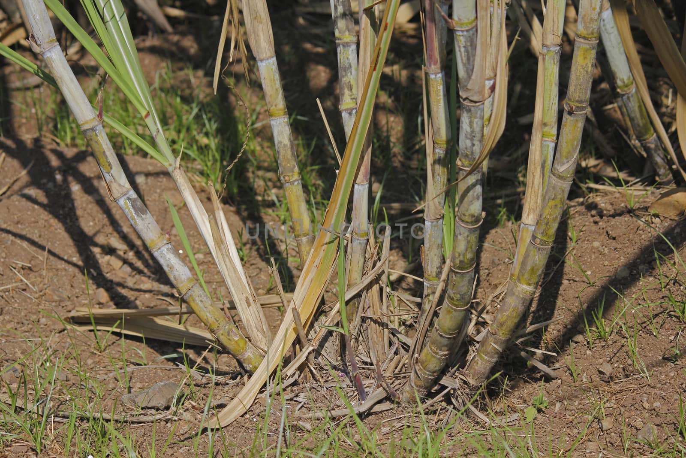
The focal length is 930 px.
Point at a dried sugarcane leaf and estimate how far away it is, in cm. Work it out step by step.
Location: (152, 329)
Opposite edges: (75, 326), (214, 338)
Size in the image = sqrt((214 - 75)^2 + (338 - 326)^2) = 140 px
Actual size: about 18.3 cm
Depth = focal length * actual size / size in the image = 930 * 18.3 / 140 = 121.6 cm
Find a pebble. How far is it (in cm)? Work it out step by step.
Location: (153, 396)
Opposite edges: (122, 401), (176, 391)
Size in the image = sqrt((176 - 122)^2 + (401 - 391)^2) = 55 px
Actual size: about 6.5 cm
Depth = focal length * actual size / size in the image = 930 * 6.5 / 55 = 109.9 cm
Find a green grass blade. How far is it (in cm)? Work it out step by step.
Location: (187, 244)
Opposite edges: (166, 195), (210, 296)
Size in the image = sqrt((210 - 166)^2 + (296 - 195)^2) = 110 px
Actual size: about 12.5 cm
Depth = focal length * actual size / size in the image = 930 * 12.5 / 110 = 105.7 cm
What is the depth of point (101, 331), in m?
1.277
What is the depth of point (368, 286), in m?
1.106
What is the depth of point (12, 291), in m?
1.320
